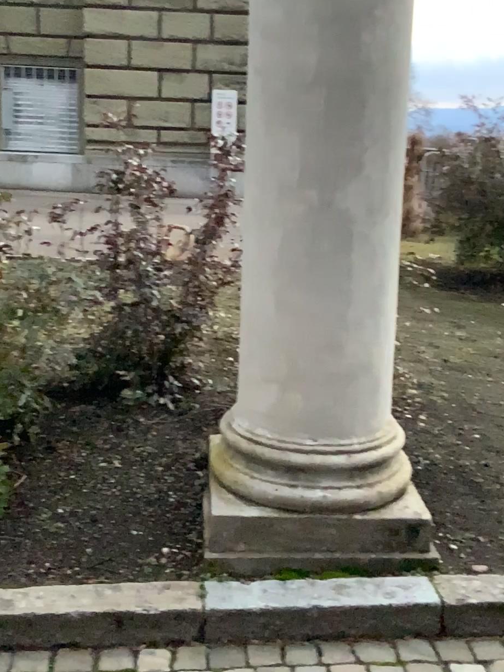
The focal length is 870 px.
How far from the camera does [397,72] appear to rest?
2.68 metres

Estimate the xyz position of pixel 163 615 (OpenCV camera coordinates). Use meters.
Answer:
(-0.26, 0.82, 2.63)

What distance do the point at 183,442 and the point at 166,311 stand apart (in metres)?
0.67

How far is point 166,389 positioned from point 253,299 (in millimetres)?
1301

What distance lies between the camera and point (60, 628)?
2.58 metres

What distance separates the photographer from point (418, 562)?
113 inches

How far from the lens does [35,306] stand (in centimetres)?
312

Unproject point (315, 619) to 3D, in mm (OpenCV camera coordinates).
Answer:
(188, 837, 2651)

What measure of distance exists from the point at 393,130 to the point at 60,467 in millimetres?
1777

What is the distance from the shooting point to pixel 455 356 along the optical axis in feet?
15.9

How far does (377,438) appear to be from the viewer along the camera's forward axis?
2.95 meters

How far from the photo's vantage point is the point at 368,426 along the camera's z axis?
9.55 ft

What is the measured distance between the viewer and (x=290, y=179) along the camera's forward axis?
2.66 meters

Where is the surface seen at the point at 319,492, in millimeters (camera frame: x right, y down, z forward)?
(216, 496, 2826)

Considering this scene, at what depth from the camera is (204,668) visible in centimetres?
247

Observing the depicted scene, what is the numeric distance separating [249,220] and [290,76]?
47 cm
